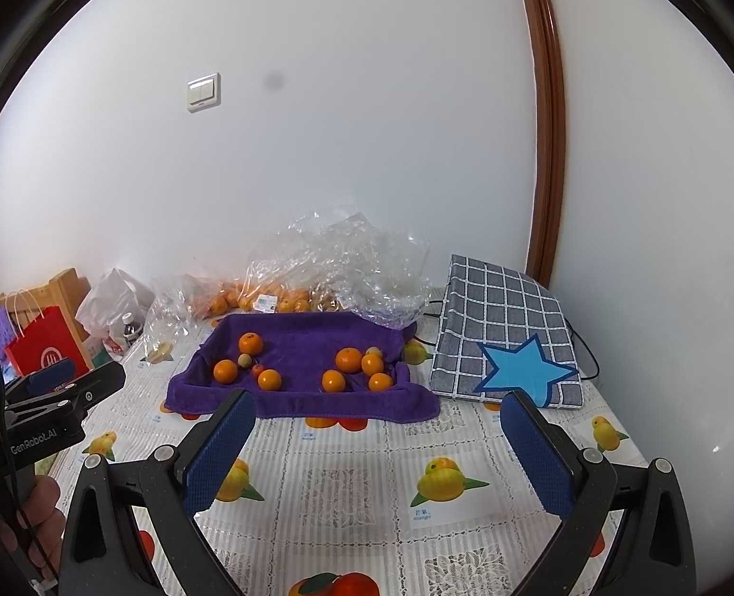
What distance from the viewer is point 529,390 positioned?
0.349 m

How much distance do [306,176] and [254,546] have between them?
25.96 inches

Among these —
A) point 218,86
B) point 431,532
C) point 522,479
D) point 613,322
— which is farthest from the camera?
point 218,86

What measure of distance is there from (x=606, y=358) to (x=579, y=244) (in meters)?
0.251

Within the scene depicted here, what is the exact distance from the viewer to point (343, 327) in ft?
1.745

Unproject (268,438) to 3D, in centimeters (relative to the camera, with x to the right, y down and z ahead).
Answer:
(-12.9, 17.9, 33.3)

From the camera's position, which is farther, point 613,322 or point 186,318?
point 186,318

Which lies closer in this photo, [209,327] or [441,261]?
[209,327]

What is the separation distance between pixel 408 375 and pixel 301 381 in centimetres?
16.0

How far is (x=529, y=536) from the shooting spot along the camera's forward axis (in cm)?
18.6

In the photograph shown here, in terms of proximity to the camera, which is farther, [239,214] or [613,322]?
[239,214]

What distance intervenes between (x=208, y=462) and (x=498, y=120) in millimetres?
748

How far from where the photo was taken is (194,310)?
54.5 centimetres

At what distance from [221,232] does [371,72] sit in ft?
1.681

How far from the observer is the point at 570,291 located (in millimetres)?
559

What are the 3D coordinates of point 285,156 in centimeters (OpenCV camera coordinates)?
(-18.4, -31.6, 58.3)

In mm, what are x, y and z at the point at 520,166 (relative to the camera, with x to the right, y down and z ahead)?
(367, -322, 588)

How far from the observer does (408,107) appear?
53.8 centimetres

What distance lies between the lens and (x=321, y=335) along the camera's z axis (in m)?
0.525

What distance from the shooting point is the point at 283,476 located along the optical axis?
0.931 ft

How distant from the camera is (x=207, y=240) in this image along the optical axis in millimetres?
662

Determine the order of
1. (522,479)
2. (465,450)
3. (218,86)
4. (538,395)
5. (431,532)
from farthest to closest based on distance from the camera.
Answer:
(218,86)
(538,395)
(465,450)
(522,479)
(431,532)

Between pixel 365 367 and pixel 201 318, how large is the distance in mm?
387
